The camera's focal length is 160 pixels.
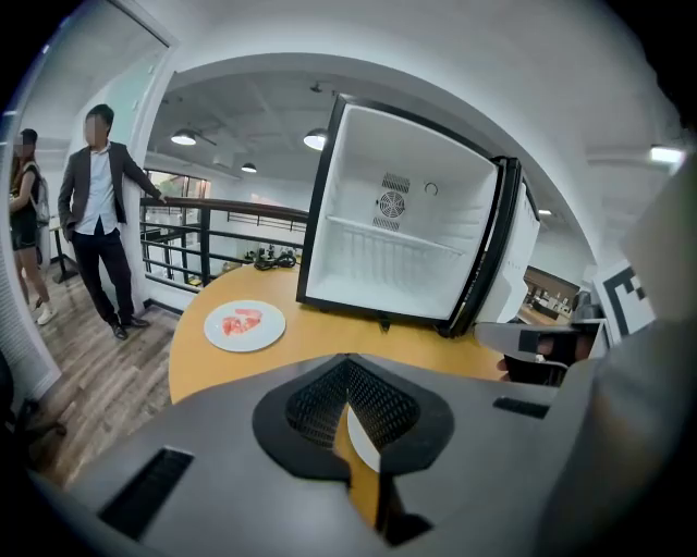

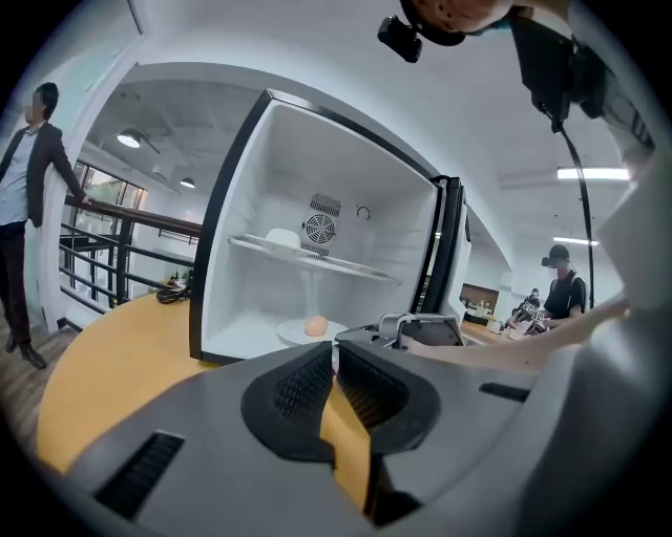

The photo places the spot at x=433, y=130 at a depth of 48 inches.
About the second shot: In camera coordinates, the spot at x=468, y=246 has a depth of 19 inches.
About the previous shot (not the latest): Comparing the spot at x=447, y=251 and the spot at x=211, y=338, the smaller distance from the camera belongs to the spot at x=211, y=338.
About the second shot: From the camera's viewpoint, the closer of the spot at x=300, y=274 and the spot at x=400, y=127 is the spot at x=300, y=274.
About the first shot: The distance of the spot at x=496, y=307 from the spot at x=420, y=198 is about 15 inches.
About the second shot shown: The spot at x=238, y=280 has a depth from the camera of 13 inches.
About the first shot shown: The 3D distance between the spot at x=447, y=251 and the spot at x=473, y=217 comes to 5 inches.
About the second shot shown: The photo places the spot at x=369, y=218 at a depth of 19 inches.
